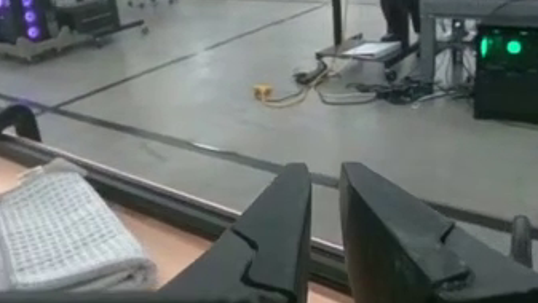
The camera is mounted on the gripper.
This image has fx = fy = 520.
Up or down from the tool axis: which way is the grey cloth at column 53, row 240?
Down.
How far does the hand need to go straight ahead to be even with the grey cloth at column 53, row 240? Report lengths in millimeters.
Roughly 234 mm.
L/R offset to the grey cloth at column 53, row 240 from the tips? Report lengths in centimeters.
Left 17.9 cm.
